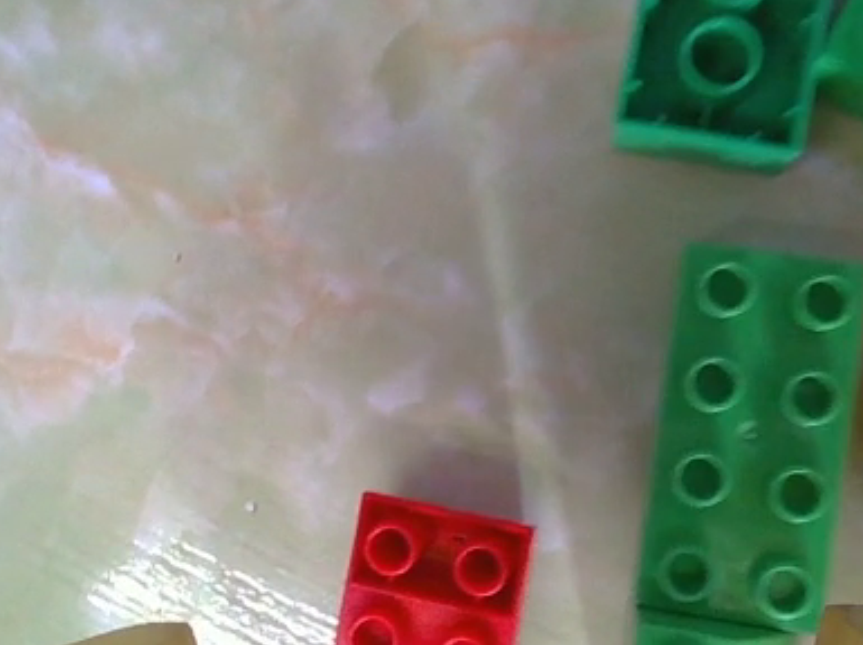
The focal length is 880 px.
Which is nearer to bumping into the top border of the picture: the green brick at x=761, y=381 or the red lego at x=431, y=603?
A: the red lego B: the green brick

B

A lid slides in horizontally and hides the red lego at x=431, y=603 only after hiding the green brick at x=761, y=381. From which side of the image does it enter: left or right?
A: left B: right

B

